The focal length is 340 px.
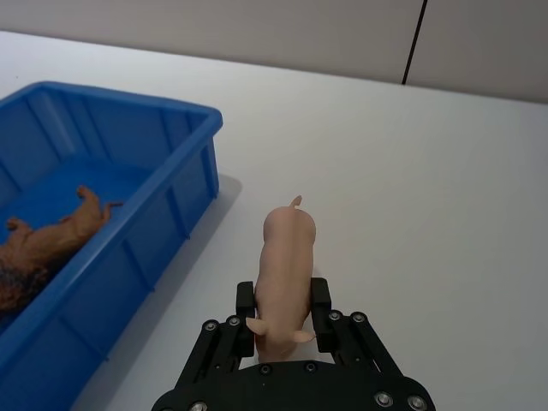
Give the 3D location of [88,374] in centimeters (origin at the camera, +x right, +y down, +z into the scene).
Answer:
(-9.8, 8.9, 17.7)

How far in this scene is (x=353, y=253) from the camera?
0.241 m

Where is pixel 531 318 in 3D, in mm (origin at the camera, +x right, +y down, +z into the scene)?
(157, 69, 203)

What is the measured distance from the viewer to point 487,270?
0.229m

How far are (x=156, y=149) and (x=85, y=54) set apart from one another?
0.354 meters

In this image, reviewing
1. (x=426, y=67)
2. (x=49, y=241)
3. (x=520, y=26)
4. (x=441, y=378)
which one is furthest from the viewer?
(x=426, y=67)

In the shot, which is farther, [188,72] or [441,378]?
[188,72]

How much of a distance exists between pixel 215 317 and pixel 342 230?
0.112 metres

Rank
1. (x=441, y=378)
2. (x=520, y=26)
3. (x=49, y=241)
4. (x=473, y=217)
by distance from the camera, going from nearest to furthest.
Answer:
(x=441, y=378)
(x=49, y=241)
(x=473, y=217)
(x=520, y=26)

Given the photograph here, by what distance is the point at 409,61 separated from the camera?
42.0 centimetres

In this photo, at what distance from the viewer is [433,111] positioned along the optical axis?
383 millimetres

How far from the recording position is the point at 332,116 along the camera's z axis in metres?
0.376

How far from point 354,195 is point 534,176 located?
16.7 cm

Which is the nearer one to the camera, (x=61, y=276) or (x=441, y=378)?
(x=61, y=276)

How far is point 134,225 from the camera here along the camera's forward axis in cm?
17.5

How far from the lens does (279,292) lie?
159mm

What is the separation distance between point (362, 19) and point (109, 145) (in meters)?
0.325

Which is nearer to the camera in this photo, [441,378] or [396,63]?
[441,378]

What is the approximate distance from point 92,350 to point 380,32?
0.433m

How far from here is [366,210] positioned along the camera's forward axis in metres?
0.271

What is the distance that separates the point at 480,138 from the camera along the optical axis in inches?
13.52

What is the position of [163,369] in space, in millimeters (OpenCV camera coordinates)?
(-60, 90, 184)

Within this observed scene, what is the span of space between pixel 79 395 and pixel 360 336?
149mm
